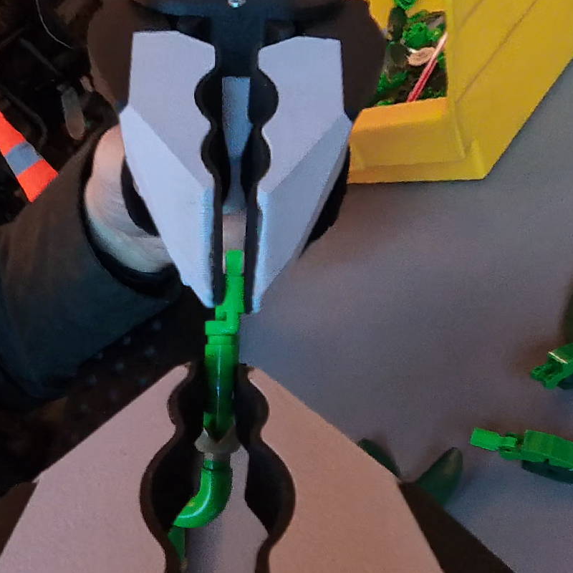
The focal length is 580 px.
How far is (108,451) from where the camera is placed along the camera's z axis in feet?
0.315

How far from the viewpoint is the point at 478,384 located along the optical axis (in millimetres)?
232

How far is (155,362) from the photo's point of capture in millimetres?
315

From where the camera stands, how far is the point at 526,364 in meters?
0.229

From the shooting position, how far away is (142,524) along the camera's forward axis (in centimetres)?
7.9

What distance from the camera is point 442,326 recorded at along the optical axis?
264mm

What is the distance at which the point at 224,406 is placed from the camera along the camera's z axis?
0.131 m

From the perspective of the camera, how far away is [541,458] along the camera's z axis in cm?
18.3

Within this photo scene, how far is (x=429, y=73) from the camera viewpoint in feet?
1.369
